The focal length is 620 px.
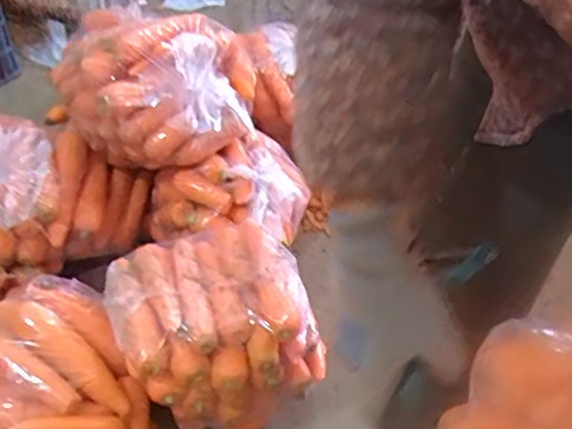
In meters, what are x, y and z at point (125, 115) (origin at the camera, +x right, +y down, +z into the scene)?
(-0.248, -0.154, 0.943)

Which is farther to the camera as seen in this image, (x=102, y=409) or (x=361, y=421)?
(x=361, y=421)

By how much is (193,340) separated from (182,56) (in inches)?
17.89

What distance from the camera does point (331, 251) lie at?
4.231ft

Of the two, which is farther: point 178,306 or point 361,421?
point 361,421

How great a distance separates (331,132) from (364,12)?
7.1cm

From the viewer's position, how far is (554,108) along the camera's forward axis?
409 millimetres

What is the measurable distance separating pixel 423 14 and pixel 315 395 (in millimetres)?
812

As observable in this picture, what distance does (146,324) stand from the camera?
0.808 meters

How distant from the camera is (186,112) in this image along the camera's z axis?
0.971m

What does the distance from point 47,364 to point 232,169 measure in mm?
404

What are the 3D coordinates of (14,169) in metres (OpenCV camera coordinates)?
(-0.431, -0.073, 0.965)

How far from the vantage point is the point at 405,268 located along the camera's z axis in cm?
38.1

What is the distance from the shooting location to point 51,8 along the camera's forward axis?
68.29 inches

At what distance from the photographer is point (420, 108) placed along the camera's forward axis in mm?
369

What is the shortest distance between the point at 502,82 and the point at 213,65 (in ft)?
2.094

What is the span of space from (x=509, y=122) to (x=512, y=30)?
0.068 metres

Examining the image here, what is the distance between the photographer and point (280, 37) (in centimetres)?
119.4

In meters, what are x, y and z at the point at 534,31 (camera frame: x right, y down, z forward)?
(0.165, -0.123, 0.419)

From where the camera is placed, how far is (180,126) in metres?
0.978
